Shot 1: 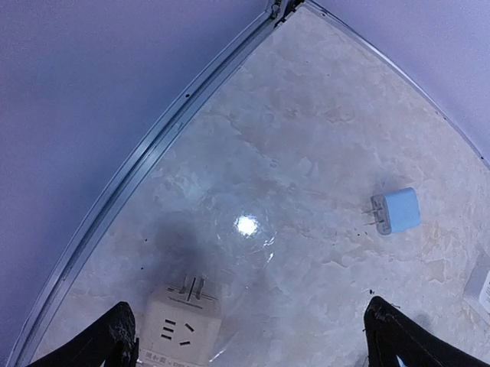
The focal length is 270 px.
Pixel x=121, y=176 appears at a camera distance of 24.7 centimeters.
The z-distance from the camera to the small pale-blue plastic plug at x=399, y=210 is 23.8 centimeters.
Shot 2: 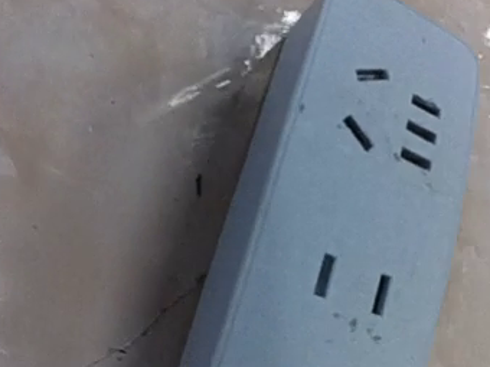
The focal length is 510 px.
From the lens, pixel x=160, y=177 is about 11.1 centimeters away.
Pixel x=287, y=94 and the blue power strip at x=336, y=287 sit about 3.6 centimeters from each other.
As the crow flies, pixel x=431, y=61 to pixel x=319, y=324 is 6.1 centimeters.
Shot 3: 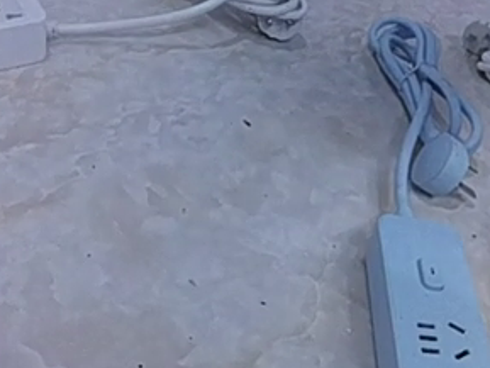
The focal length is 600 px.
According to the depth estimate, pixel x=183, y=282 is 26.8 centimeters from the camera.
